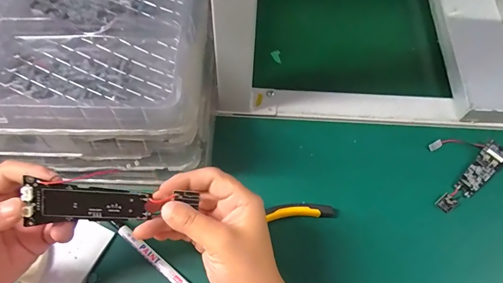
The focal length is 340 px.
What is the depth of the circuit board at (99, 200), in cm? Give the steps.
Edge pixels: (22, 201), (196, 192)
Real size ≈ 12.3 cm
Apparent size = sqrt((196 - 22)^2 + (201 - 192)^2) = 174 px
Depth = focal length * real size / apparent size = 340 * 12.3 / 174 = 24.0 cm
